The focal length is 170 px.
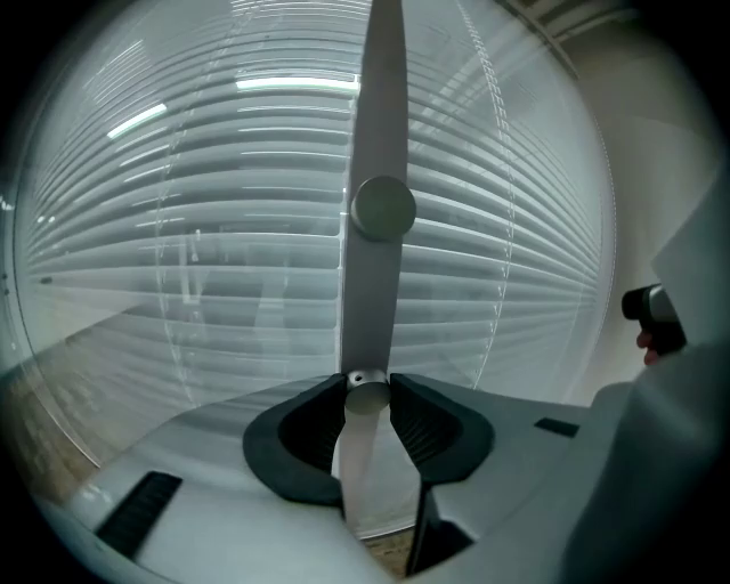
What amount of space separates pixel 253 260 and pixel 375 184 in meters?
0.095

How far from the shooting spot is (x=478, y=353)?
191 millimetres

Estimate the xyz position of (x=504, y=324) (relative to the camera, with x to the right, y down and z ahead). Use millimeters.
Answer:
(186, 44, 193)

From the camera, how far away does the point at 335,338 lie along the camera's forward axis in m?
0.133

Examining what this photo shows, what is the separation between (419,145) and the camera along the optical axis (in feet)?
0.396

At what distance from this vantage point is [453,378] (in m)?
0.189

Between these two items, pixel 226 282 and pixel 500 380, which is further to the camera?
pixel 500 380

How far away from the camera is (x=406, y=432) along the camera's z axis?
0.252 feet

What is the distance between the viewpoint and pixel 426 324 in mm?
160

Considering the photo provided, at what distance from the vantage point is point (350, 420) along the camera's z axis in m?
0.112

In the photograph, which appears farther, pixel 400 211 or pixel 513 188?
pixel 513 188

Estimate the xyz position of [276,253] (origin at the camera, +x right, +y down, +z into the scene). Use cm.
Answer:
(-6.2, -2.6, 11.0)

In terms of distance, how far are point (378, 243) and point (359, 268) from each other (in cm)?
1.7

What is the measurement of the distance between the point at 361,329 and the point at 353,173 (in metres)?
0.088

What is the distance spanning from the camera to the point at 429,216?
0.453 ft

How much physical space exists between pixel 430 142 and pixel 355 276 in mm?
146

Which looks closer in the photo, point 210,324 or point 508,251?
point 210,324

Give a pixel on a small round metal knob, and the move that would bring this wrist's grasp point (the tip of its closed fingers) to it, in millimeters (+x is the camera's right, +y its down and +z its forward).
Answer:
(368, 395), offset (-6, 11, -12)
